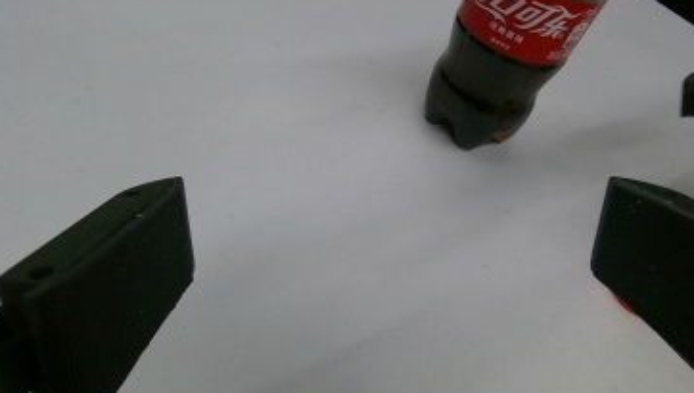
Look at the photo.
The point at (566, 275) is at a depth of 8.1 inches.
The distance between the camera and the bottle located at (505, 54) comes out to 7.7 inches.
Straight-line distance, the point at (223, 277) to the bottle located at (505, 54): 6.4 inches.
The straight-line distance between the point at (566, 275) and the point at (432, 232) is 2.8 inches.
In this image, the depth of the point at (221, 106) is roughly 9.0 inches.
